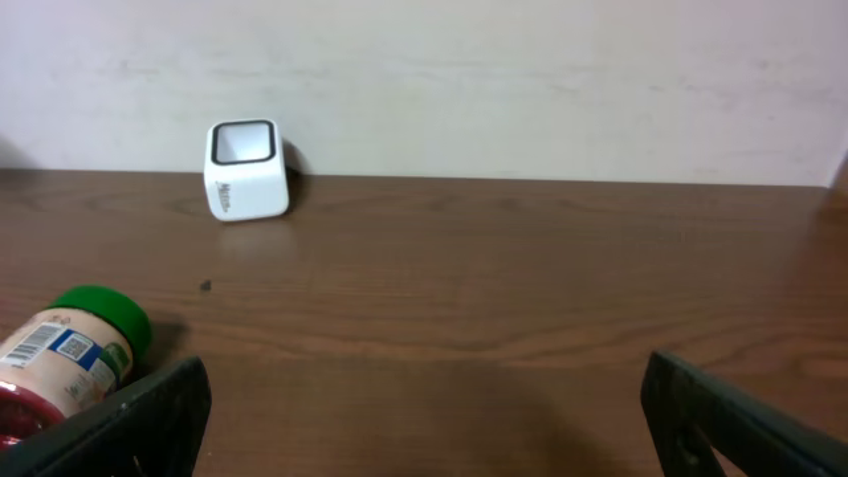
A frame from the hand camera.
Operator: How wide is the scanner, for grasping purposes?
Robot: around 8.7 centimetres
Operator: Identify the one closer to the camera: the scanner or the jar.
Robot: the jar
Operator: What is the distance between the jar at (65, 351) and the scanner at (244, 168), measured point to point?
Robot: around 27.1 centimetres
